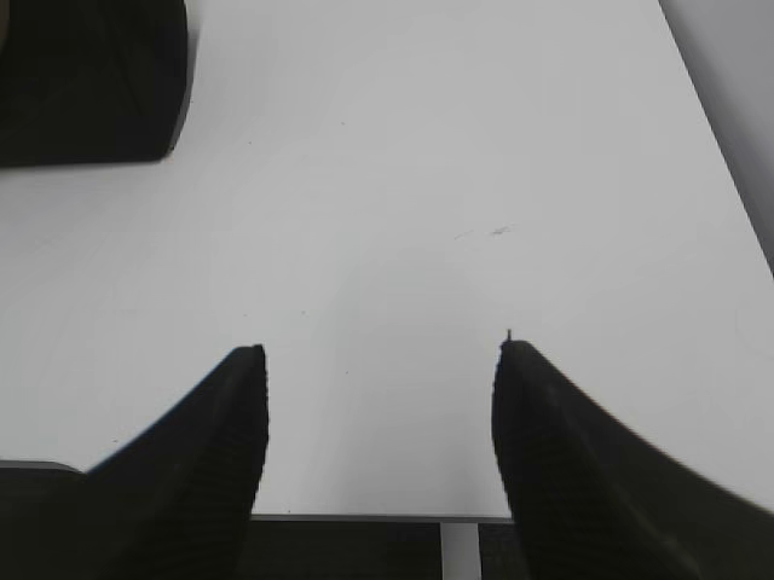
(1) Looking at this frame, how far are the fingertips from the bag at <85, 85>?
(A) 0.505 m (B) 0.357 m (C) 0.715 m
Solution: B
